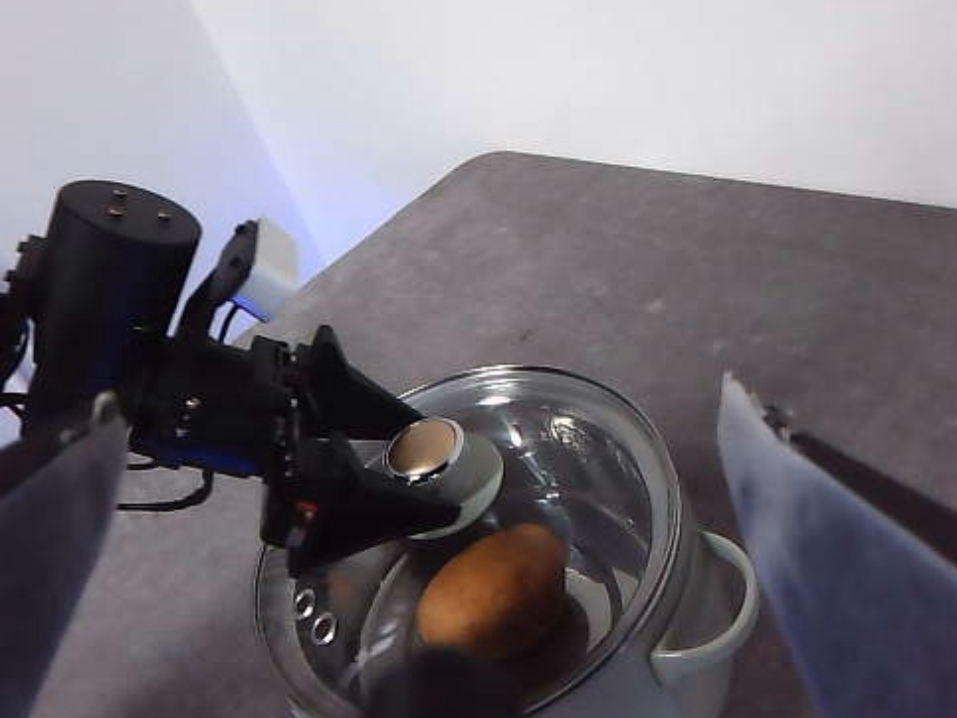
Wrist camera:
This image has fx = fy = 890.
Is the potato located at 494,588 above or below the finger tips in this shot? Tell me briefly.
The potato located at 494,588 appears below the finger tips in the shot.
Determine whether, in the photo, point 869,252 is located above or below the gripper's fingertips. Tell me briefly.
In the photo, point 869,252 is above the gripper's fingertips.
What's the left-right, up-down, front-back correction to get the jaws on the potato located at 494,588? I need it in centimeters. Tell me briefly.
Move 4 centimeters right, 27 centimeters down and 27 centimeters forward.
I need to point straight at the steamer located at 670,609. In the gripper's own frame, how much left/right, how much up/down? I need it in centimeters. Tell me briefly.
Go 11 centimeters right and 22 centimeters down.
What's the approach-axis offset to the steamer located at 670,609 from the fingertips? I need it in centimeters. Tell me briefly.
About 20 centimeters.
